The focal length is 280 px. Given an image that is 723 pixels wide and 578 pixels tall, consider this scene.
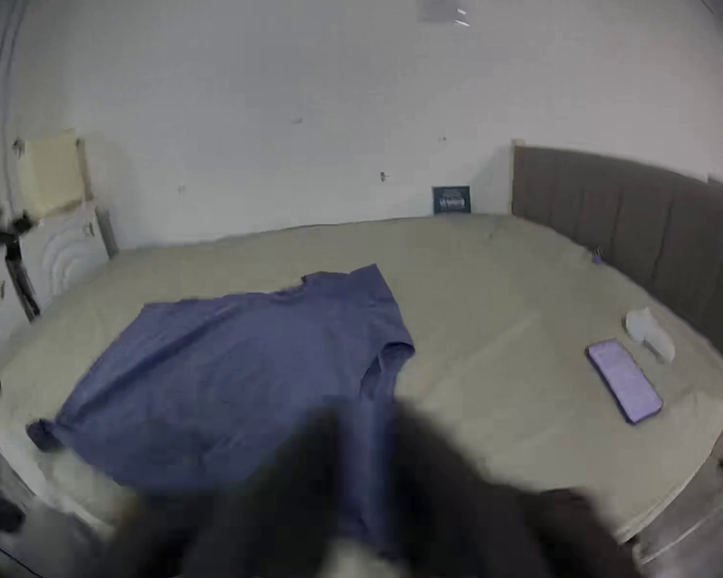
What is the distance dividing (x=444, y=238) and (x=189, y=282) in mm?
798

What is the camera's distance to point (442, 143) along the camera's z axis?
3.448ft

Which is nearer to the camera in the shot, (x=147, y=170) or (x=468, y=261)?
(x=468, y=261)

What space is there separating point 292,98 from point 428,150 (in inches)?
24.80

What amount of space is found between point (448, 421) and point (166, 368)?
17.94 inches

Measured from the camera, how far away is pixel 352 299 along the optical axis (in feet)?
1.789

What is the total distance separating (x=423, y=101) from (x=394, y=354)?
106.7 cm

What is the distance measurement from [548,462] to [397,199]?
112.2 centimetres

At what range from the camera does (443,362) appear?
38.6cm

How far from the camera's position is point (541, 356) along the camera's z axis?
0.360 m

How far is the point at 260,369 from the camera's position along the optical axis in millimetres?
395

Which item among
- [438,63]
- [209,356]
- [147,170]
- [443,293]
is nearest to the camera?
[209,356]

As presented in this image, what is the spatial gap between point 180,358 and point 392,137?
1089 millimetres

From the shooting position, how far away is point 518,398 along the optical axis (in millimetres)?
309

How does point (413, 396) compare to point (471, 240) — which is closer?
point (413, 396)

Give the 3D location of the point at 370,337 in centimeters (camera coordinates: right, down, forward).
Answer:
(1.4, 8.0, 44.6)

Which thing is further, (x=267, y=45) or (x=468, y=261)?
(x=267, y=45)

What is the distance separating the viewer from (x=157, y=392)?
341 mm

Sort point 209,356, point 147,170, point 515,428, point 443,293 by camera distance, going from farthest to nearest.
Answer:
point 147,170 → point 443,293 → point 209,356 → point 515,428

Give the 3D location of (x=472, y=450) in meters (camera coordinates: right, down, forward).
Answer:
(0.124, 0.185, 0.262)

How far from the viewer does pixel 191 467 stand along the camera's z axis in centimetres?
23.8

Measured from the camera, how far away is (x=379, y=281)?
0.572m

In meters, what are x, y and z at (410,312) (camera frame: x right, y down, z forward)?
(0.091, 0.045, 0.506)
